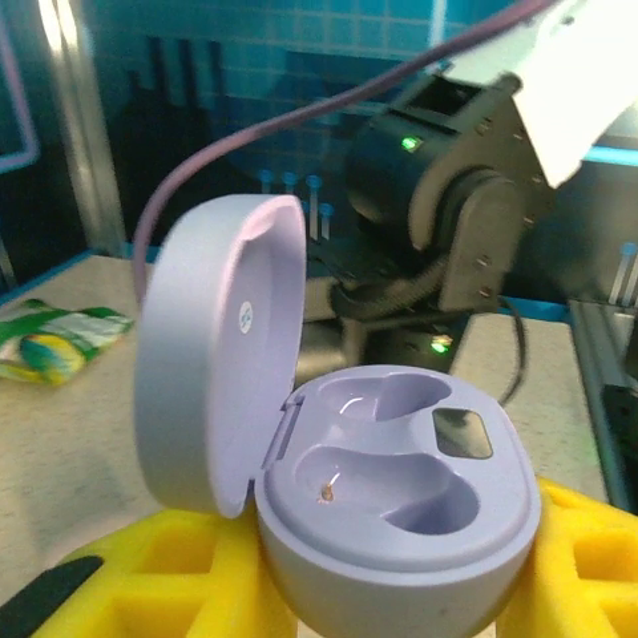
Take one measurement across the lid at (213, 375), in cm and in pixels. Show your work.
Real size ≈ 3.9 cm
Opposite edges: (197, 510), (236, 196)
Size in the image = √((236 - 197)² + (510 - 196)²) = 316 px
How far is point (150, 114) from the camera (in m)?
0.74
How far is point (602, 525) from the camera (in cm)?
6.8
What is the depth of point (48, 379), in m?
0.49
